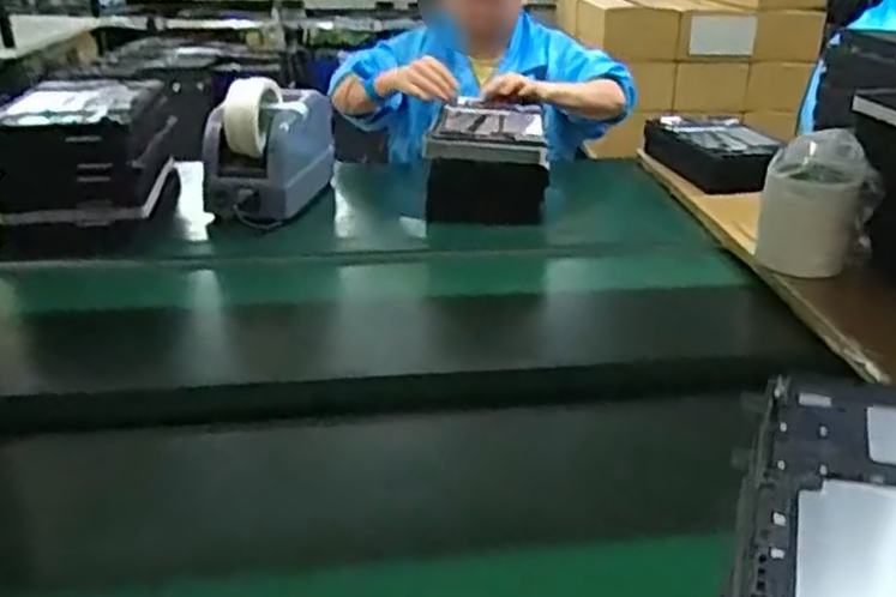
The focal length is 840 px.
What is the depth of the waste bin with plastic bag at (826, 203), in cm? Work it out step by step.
Endpoints: (820, 130), (819, 278)
Actual size ≈ 15.9 cm
Apparent size = sqrt((820 - 819)^2 + (278 - 130)^2) = 148 px
Depth = focal length * actual size / apparent size = 840 * 15.9 / 148 = 90.2 cm
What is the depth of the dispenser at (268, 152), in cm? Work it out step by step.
Endpoints: (267, 78), (267, 228)
Actual size ≈ 19.8 cm
Apparent size = 228 - 78 = 150 px
Depth = focal length * actual size / apparent size = 840 * 19.8 / 150 = 110.9 cm
